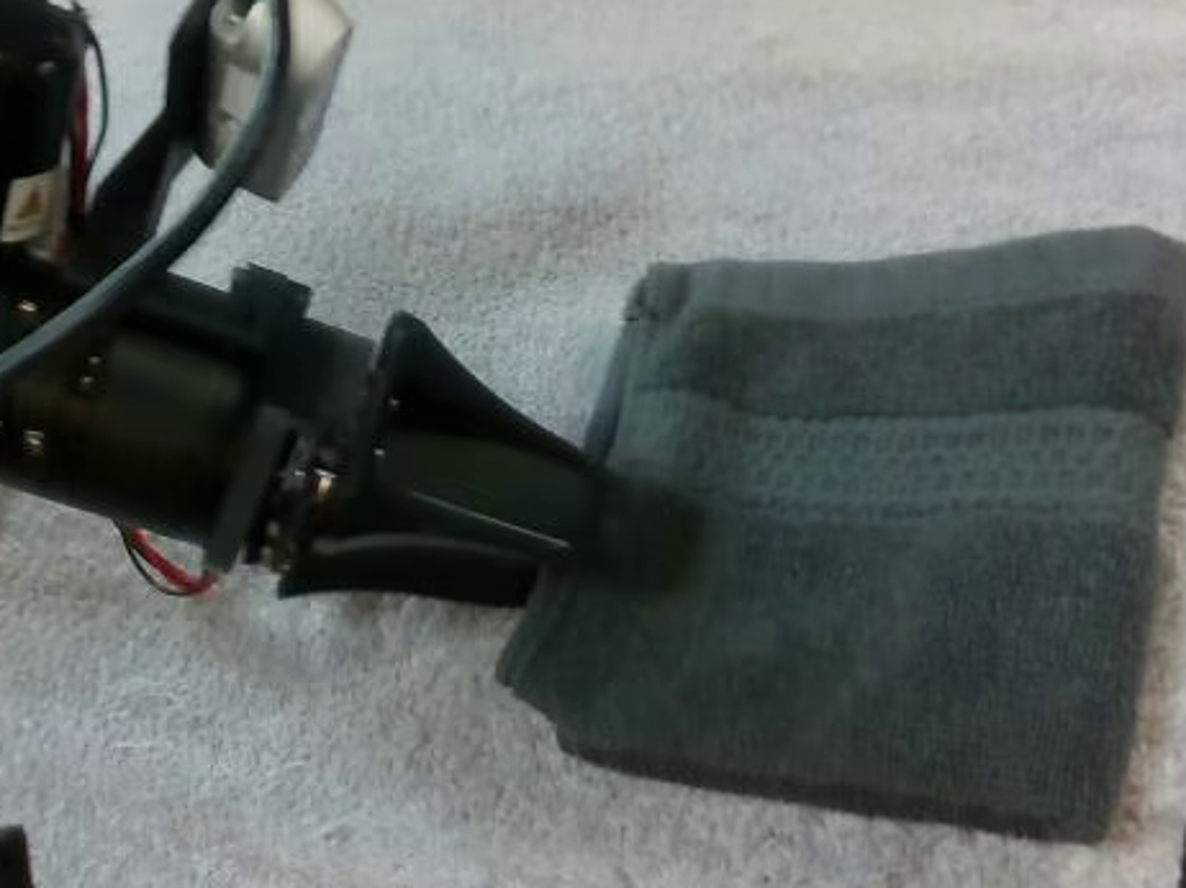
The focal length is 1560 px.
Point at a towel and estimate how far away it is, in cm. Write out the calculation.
Pixel: (907, 560)
Edge pixels: (613, 466), (1162, 543)
Span in the image = sqrt((1162 - 613)^2 + (543 - 466)^2) = 554 px
Physical span: about 14.3 cm
Depth = focal length * physical span / span in the image = 1560 * 14.3 / 554 = 40.3 cm
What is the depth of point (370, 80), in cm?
54.2
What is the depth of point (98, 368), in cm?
32.4
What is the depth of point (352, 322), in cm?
50.4
